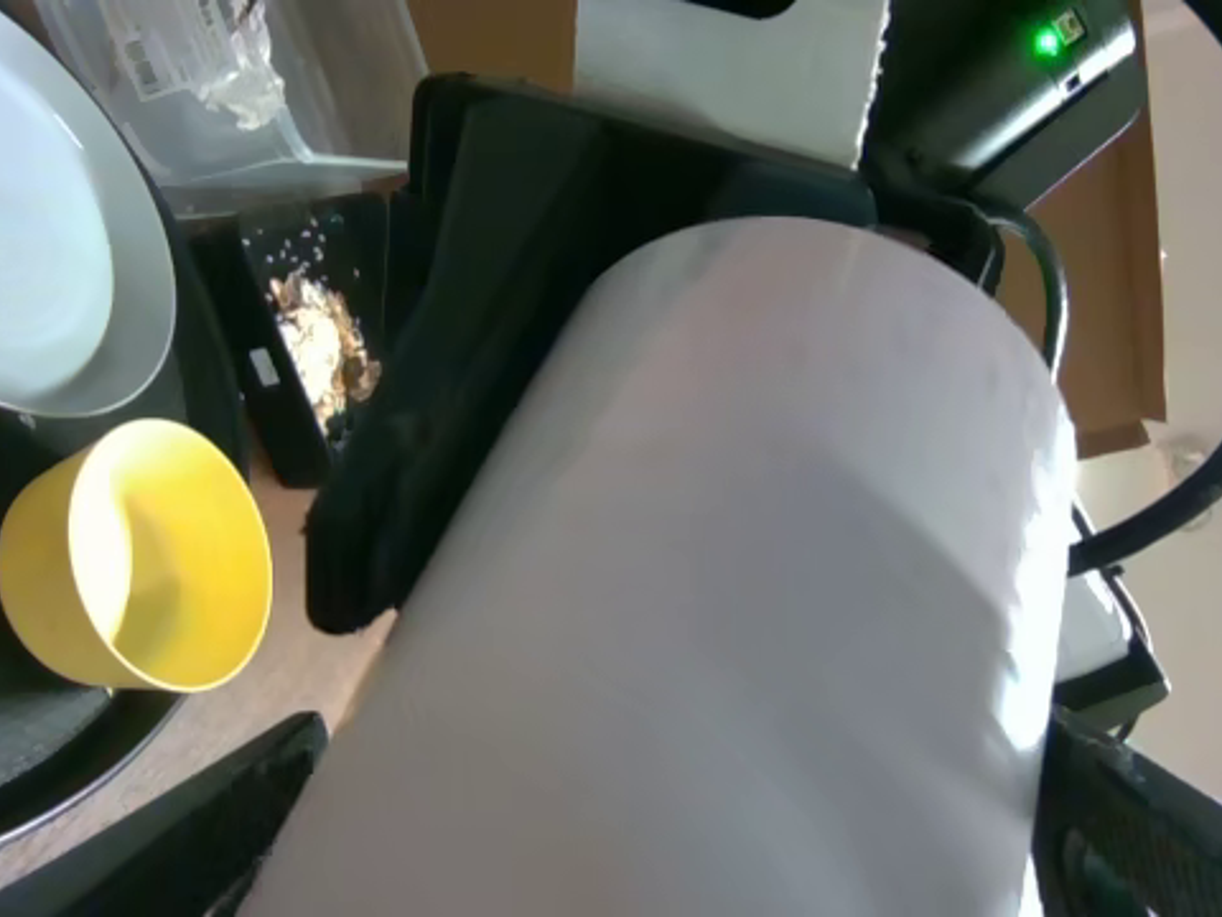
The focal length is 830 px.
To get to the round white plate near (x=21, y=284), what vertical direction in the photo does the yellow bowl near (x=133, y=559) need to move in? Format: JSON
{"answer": "up"}
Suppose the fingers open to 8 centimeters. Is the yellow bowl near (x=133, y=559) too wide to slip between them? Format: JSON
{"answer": true}
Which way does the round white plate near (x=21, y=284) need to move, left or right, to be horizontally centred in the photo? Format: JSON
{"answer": "right"}
